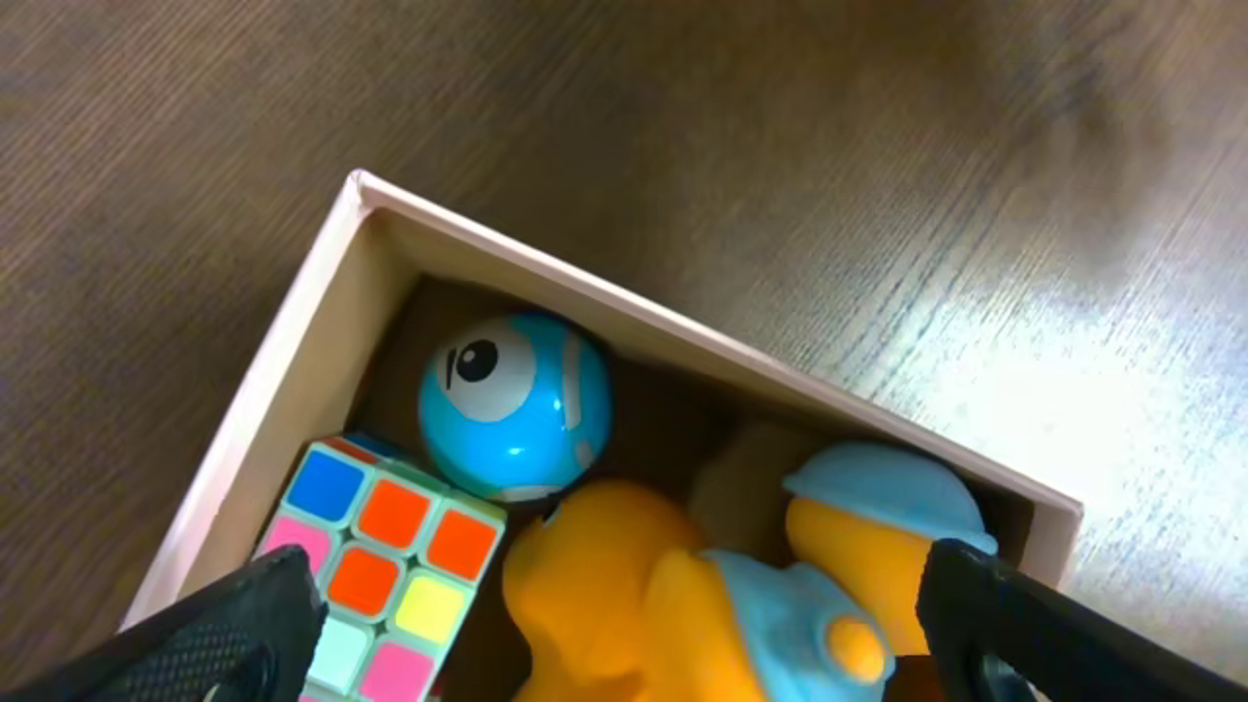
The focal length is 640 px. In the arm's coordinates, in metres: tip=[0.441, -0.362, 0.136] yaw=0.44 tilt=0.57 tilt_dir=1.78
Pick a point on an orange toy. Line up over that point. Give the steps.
Orange toy: pixel (587, 552)
Spot straight below the gripper: (574, 496)
Offset right in the picture ≈ 0.003 m
Offset up in the picture ≈ -0.014 m
Picture right, in the arm's axes = (cos(yaw), sin(yaw)) = (cos(0.44), sin(0.44)) = (0.905, 0.426)
Picture up, in the arm's axes = (-sin(yaw), cos(yaw)) = (-0.426, 0.905)
Move = offset right × picture right + offset up × picture up = 0.003 × (0.905, 0.426) + (-0.014) × (-0.426, 0.905) = (0.009, -0.011) m
Goal = tip + move = (0.441, -0.362) + (0.009, -0.011) = (0.450, -0.373) m
Distance to move = √(0.009² + (-0.011)²) = 0.014 m
Lined up already (within 0.02 m)? 0.014 < 0.02, so yes
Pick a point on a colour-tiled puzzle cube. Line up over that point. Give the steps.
Colour-tiled puzzle cube: pixel (396, 535)
Spot straight below the gripper: (574, 496)
Offset right in the picture ≈ -0.048 m
Offset up in the picture ≈ -0.007 m
Picture right, in the arm's axes = (cos(yaw), sin(yaw)) = (cos(0.44), sin(0.44)) = (0.905, 0.426)
Picture up, in the arm's axes = (-sin(yaw), cos(yaw)) = (-0.426, 0.905)
Move = offset right × picture right + offset up × picture up = -0.048 × (0.905, 0.426) + (-0.007) × (-0.426, 0.905) = (-0.040, -0.027) m
Goal = tip + move = (0.441, -0.362) + (-0.040, -0.027) = (0.401, -0.389) m
Distance to move = √((-0.040)² + (-0.027)²) = 0.048 m
Lined up already (within 0.02 m)? 0.048 ≥ 0.02, so no
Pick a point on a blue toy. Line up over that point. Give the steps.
Blue toy: pixel (513, 387)
Spot straight below the gripper: (574, 496)
Offset right in the picture ≈ -0.018 m
Offset up in the picture ≈ 0.032 m
Picture right, in the arm's axes = (cos(yaw), sin(yaw)) = (cos(0.44), sin(0.44)) = (0.905, 0.426)
Picture up, in the arm's axes = (-sin(yaw), cos(yaw)) = (-0.426, 0.905)
Move = offset right × picture right + offset up × picture up = -0.018 × (0.905, 0.426) + 0.032 × (-0.426, 0.905) = (-0.030, 0.021) m
Goal = tip + move = (0.441, -0.362) + (-0.030, 0.021) = (0.411, -0.341) m
Distance to move = √((-0.030)² + 0.021²) = 0.037 m
Lined up already (within 0.02 m)? 0.037 ≥ 0.02, so no
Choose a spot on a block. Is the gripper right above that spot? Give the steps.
Block: pixel (365, 574)
Spot straight below the gripper: (574, 496)
Offset right in the picture ≈ -0.056 m
Offset up in the picture ≈ -0.018 m
Picture right, in the arm's axes = (cos(yaw), sin(yaw)) = (cos(0.44), sin(0.44)) = (0.905, 0.426)
Picture up, in the arm's axes = (-sin(yaw), cos(yaw)) = (-0.426, 0.905)
Move = offset right × picture right + offset up × picture up = -0.056 × (0.905, 0.426) + (-0.018) × (-0.426, 0.905) = (-0.043, -0.040) m
Goal = tip + move = (0.441, -0.362) + (-0.043, -0.040) = (0.398, -0.402) m
Distance to move = √((-0.043)² + (-0.040)²) = 0.059 m
Lined up (within 0.02 m)? 0.059 ≥ 0.02, so no
